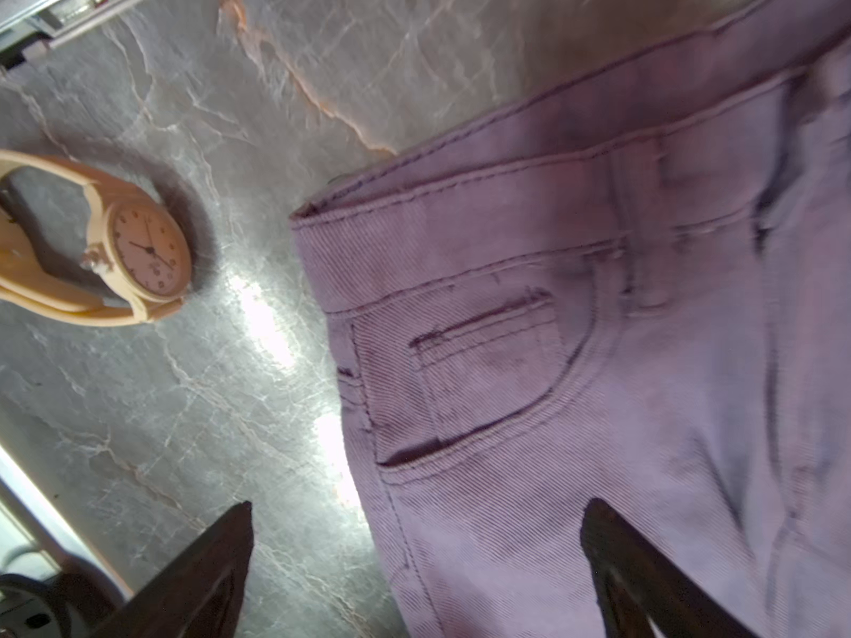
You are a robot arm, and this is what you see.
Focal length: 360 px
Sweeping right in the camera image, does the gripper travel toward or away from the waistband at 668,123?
toward
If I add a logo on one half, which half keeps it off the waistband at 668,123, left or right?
left
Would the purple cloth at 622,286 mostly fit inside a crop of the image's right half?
yes
